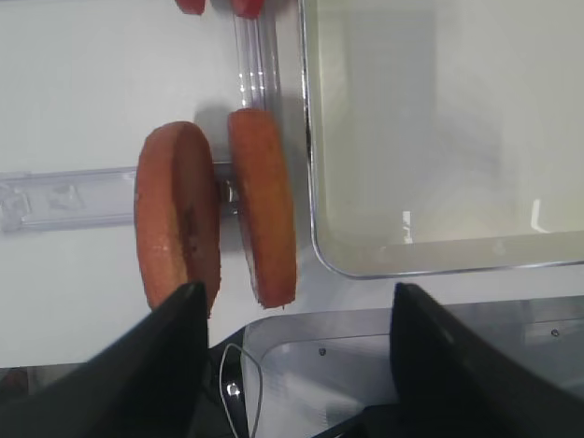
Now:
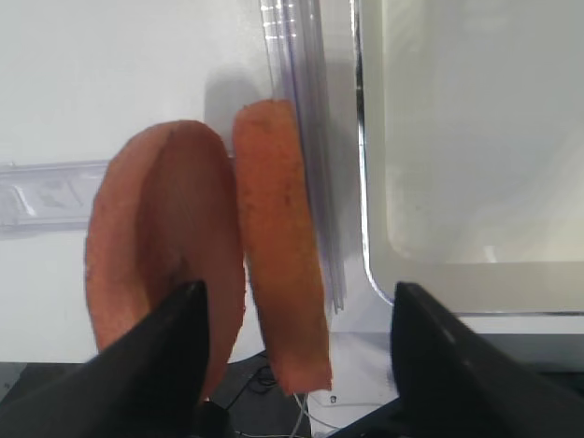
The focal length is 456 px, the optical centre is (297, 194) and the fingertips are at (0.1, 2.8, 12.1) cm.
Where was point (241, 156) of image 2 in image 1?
[237, 144]
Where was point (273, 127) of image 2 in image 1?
[261, 125]
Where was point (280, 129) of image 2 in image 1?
[266, 127]
